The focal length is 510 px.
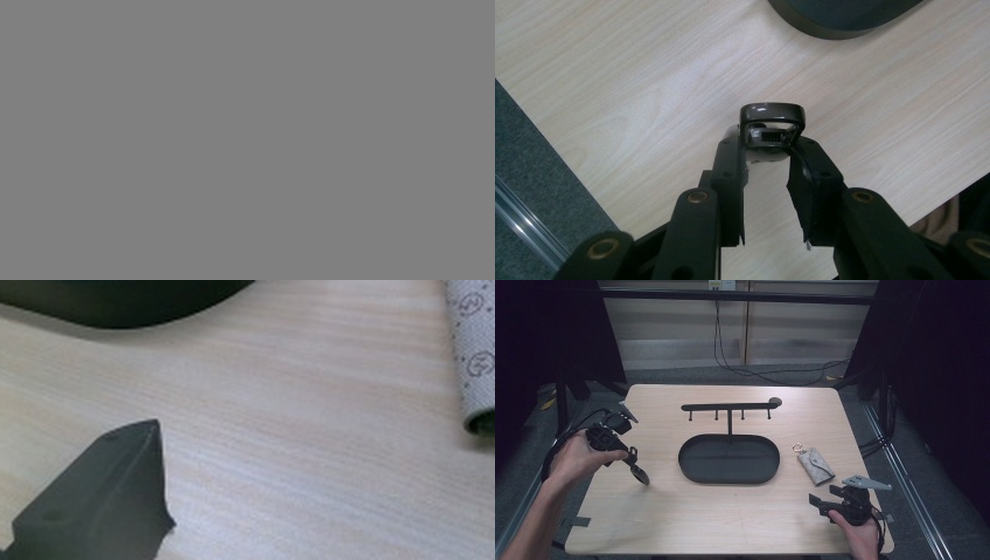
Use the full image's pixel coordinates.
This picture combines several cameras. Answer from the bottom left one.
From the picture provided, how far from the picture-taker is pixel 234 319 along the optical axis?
216mm

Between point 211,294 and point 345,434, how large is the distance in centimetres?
9.0

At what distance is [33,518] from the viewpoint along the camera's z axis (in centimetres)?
6.7

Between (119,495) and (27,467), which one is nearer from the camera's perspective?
(119,495)

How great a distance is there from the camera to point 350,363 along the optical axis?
0.19 metres

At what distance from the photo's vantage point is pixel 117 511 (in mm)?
75

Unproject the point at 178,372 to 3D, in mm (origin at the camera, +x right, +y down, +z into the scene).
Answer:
(-27, -19, 208)

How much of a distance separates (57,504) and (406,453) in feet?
0.39

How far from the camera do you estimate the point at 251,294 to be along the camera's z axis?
222 mm

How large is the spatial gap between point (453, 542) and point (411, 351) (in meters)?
0.07

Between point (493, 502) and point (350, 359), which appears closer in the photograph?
point (493, 502)

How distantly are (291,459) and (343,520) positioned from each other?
28mm

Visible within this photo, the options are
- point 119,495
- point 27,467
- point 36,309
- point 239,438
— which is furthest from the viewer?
point 36,309

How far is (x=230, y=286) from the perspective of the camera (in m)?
0.22

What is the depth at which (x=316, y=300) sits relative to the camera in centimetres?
20.9

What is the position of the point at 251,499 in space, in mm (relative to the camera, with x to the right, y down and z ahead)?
(2, 26, 168)

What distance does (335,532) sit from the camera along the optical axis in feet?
0.50

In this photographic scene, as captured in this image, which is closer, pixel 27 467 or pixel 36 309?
pixel 27 467

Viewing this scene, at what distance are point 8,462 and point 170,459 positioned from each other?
0.228 ft

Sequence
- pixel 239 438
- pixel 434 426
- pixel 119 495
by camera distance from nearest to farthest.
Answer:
pixel 119 495 → pixel 434 426 → pixel 239 438

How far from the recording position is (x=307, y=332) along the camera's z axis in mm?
200

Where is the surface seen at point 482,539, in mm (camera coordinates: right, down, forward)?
(66, 34, 139)
